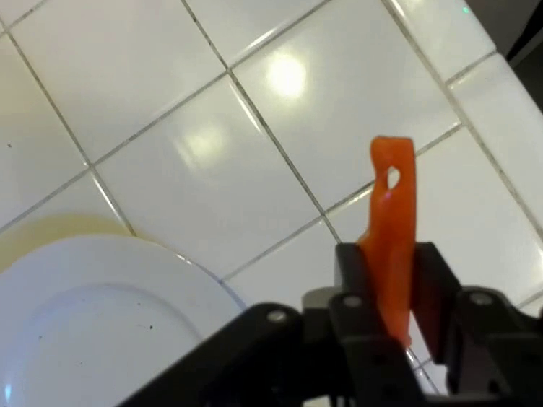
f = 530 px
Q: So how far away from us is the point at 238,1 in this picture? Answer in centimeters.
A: Around 34.3 cm.
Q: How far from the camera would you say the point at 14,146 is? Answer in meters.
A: Around 0.369 m.
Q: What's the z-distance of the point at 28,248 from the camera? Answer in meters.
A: Around 0.367 m.
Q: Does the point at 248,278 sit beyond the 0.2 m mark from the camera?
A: Yes.
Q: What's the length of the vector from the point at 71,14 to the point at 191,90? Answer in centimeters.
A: Around 9.9 cm.
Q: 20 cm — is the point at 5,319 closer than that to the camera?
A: No.
